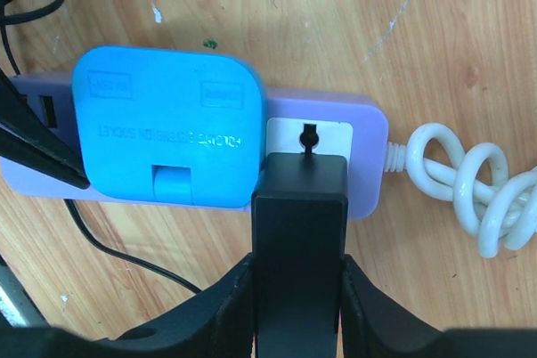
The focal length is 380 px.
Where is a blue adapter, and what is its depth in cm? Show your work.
Location: (169, 104)
Edge pixels: (76, 118), (264, 135)
Size in the image = sqrt((264 - 76)^2 + (135 - 118)^2) = 189 px
Physical size: about 6.4 cm
Depth = focal length * physical size / size in the image = 380 * 6.4 / 189 = 12.9 cm
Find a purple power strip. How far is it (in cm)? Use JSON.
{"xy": [308, 106], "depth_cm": 14.5}
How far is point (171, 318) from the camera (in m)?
0.084
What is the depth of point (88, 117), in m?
0.131
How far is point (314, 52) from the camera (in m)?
0.169
